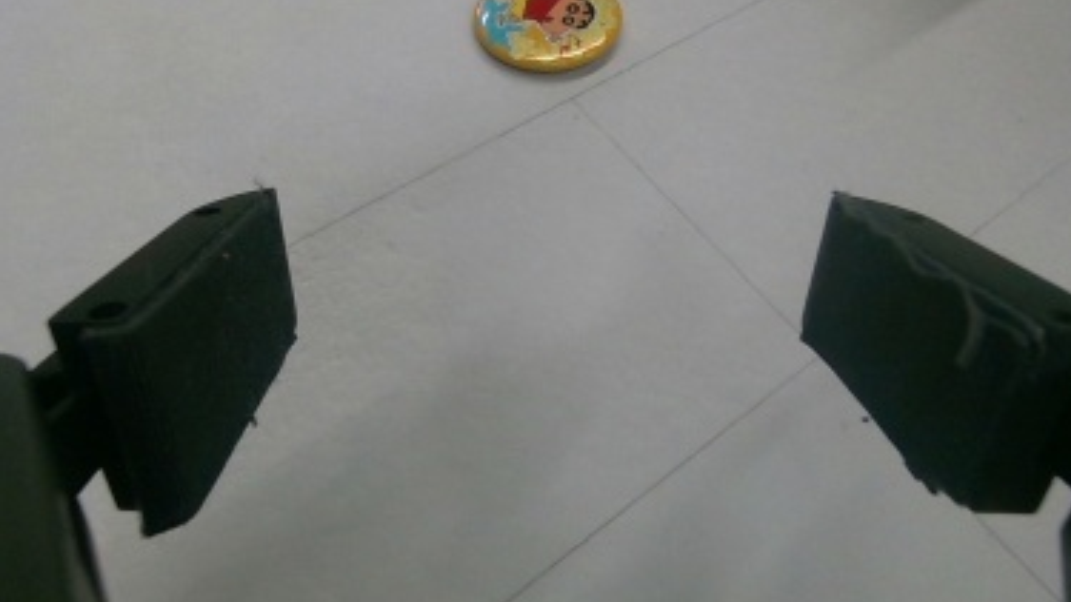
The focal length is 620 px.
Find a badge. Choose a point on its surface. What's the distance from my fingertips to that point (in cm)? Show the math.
Where the fingertips would meet: pixel (535, 256), depth: about 10.8 cm
Badge: pixel (552, 15), depth: about 18.0 cm
Ahead = object depth - fingertip depth = 18.0 - 10.8 = 7.2 cm
Right of the fingertips: about 0.8 cm
Down from the fingertips: about -7.3 cm
Total distance = sqrt(ahead^2 + right^2 + down^2) = sqrt(7.2^2 + 0.8^2 + (-7.3)^2) = 10.3 cm
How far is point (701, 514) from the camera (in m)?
0.123
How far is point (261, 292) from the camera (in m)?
0.086
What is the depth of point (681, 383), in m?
0.136
